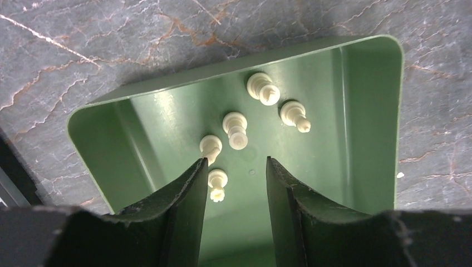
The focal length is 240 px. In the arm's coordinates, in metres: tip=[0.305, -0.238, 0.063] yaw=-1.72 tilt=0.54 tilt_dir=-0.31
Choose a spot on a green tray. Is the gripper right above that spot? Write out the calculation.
Green tray: pixel (138, 130)
Spot straight below the gripper: (231, 135)
Gap right in the image: about -0.073 m
Gap up in the image: about 0.007 m
Image right, in the arm's axes = (cos(yaw), sin(yaw)) = (cos(-1.72), sin(-1.72)) = (-0.149, -0.989)
Image up, in the arm's axes = (-sin(yaw), cos(yaw)) = (0.989, -0.149)
Move = gap right * image right + gap up * image up = -0.073 * (-0.149, -0.989) + 0.007 * (0.989, -0.149) = (0.018, 0.071) m
Target = tip + move = (0.305, -0.238) + (0.018, 0.071) = (0.323, -0.167) m
Length of the move = sqrt(0.018^2 + 0.071^2) = 0.073 m
Lined up (within 0.02 m)? 0.073 >= 0.02, so no
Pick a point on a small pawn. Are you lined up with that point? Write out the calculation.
Small pawn: pixel (292, 110)
Spot straight below the gripper: (231, 135)
Gap right in the image: about 0.046 m
Gap up in the image: about 0.023 m
Image right, in the arm's axes = (cos(yaw), sin(yaw)) = (cos(-1.72), sin(-1.72)) = (-0.149, -0.989)
Image up, in the arm's axes = (-sin(yaw), cos(yaw)) = (0.989, -0.149)
Move = gap right * image right + gap up * image up = 0.046 * (-0.149, -0.989) + 0.023 * (0.989, -0.149) = (0.016, -0.049) m
Target = tip + move = (0.305, -0.238) + (0.016, -0.049) = (0.321, -0.287) m
Length of the move = sqrt(0.016^2 + (-0.049)^2) = 0.052 m
Lined up (within 0.02 m)? 0.052 >= 0.02, so no
